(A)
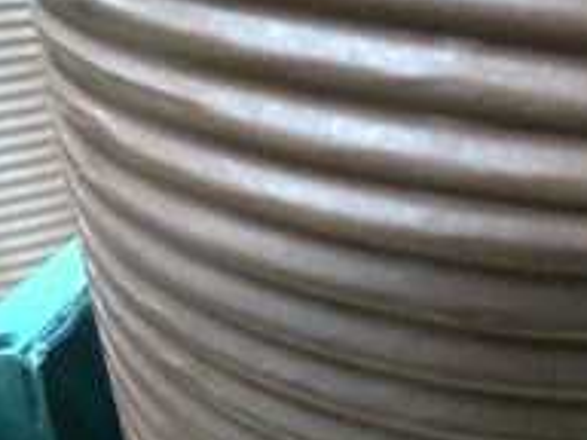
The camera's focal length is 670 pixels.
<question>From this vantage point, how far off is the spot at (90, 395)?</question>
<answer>7.7 cm.</answer>
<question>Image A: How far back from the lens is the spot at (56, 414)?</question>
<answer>7.2 cm.</answer>
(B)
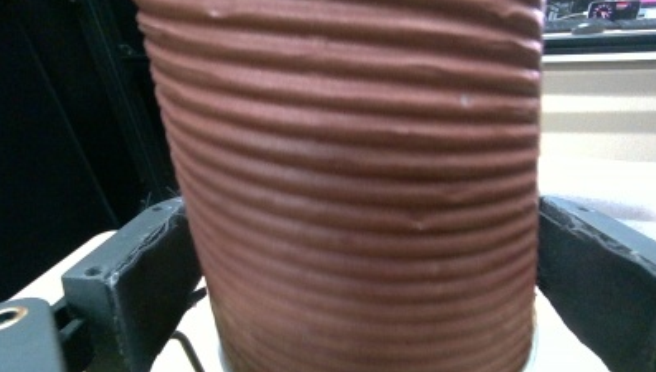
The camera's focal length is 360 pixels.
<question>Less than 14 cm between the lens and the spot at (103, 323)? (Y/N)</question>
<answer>Y.</answer>
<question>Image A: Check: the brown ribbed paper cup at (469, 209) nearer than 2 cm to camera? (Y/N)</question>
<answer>N.</answer>
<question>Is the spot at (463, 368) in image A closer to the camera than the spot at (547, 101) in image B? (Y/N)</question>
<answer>Y.</answer>
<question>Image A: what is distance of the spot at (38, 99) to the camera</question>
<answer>16.6 cm.</answer>
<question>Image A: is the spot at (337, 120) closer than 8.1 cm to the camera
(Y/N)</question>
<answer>Y.</answer>
